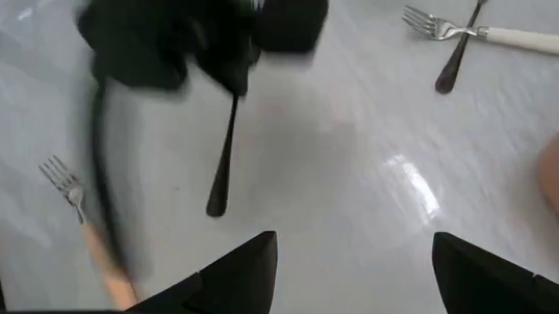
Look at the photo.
The gripper needs to line up with the fork located at (x=429, y=25); what side-to-side move does that take? [centimetres] Number only. Use signs: + is right. +9.8
Should you shift left or right to be lined up with the rounded cream plastic handle located at (x=547, y=43)? right
In image space from the wrist cam, does the gripper go up or down toward the fork located at (x=429, y=25)? up
